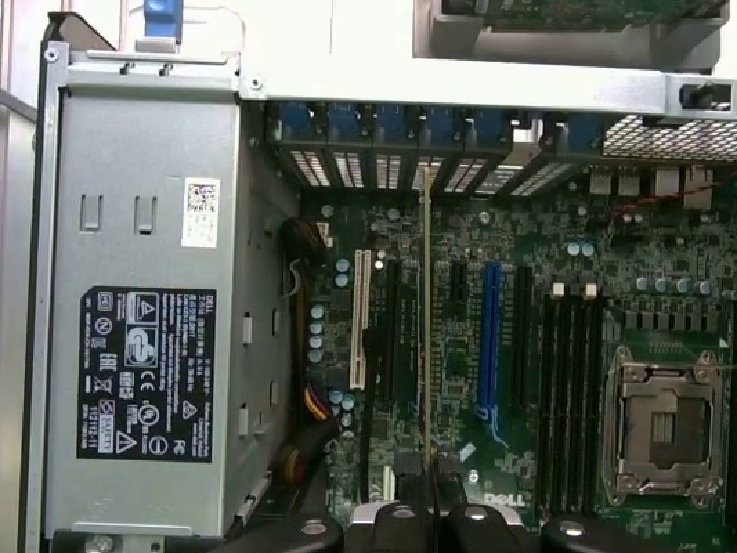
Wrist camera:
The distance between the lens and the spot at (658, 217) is 34.2 cm.
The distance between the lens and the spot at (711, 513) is 33.5 cm.
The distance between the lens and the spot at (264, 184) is 25.1 cm.
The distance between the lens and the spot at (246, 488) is 23.5 cm.
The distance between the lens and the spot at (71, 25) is 21.1 cm.
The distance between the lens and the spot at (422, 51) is 36.7 cm.
